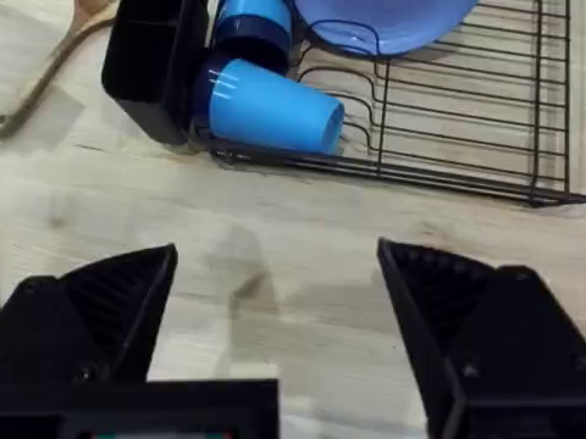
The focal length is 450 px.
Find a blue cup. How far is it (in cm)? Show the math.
Position in the image: (261, 110)
Edges: (195, 89), (340, 126)
Apparent span = sqrt((340 - 195)^2 + (126 - 89)^2) = 150 px
Real span: about 13.0 cm
Distance from the camera = focal length * real span / apparent span = 450 * 13.0 / 150 = 39.0 cm
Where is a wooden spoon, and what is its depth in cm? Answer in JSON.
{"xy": [97, 18], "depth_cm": 49.6}
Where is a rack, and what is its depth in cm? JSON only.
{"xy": [481, 114], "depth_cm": 48.4}
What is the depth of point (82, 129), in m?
0.48
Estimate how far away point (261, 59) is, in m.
0.43
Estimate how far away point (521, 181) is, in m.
0.47
